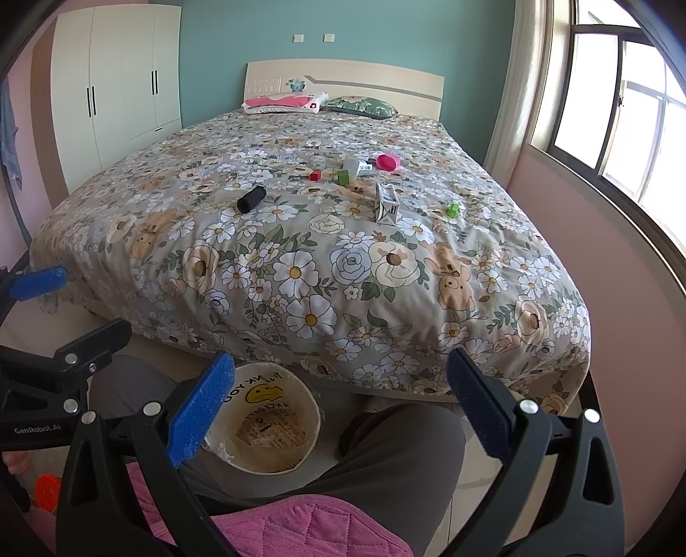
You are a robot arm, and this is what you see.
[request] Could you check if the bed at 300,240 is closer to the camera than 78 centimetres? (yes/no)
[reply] yes
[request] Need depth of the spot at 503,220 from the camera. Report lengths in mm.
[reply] Along the camera's viewing axis, the spot at 503,220 is 596 millimetres out.
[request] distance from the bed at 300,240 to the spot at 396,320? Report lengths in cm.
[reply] As the crow flies, the bed at 300,240 to the spot at 396,320 is 20.3 centimetres.
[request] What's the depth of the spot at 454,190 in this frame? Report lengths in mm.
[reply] The estimated depth of the spot at 454,190 from the camera is 718 millimetres.
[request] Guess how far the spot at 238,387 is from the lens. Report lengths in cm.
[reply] From the lens, the spot at 238,387 is about 56.0 centimetres away.
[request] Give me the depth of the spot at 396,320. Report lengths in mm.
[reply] The spot at 396,320 has a depth from the camera of 395 millimetres.
